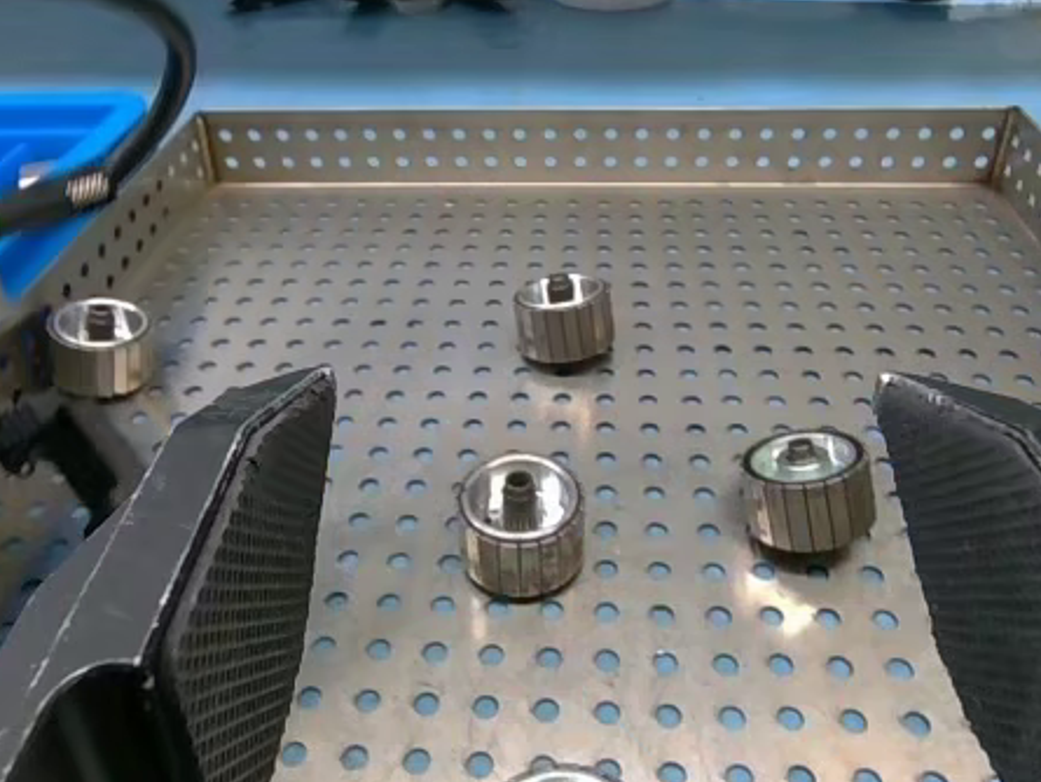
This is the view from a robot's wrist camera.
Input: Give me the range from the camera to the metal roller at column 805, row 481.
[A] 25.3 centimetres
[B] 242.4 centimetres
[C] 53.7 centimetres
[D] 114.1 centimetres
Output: [A] 25.3 centimetres
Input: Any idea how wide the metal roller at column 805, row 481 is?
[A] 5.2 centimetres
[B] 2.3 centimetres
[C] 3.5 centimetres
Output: [C] 3.5 centimetres
